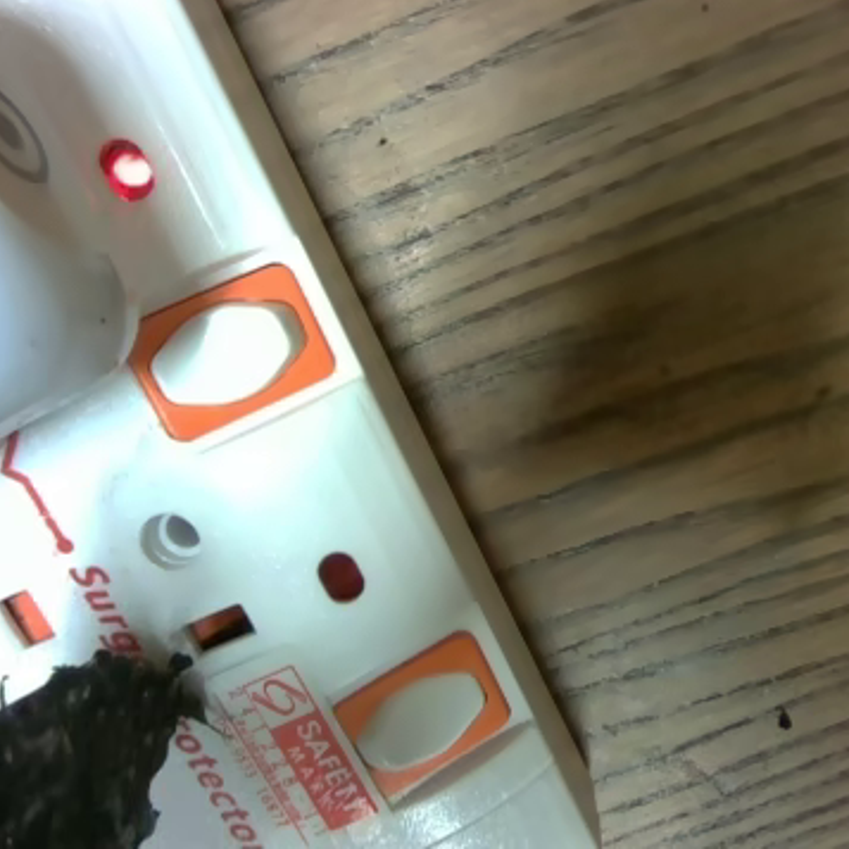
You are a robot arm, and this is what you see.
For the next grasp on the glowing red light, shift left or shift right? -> left
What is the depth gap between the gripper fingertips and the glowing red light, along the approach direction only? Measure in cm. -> ~1.9 cm
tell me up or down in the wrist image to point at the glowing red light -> up
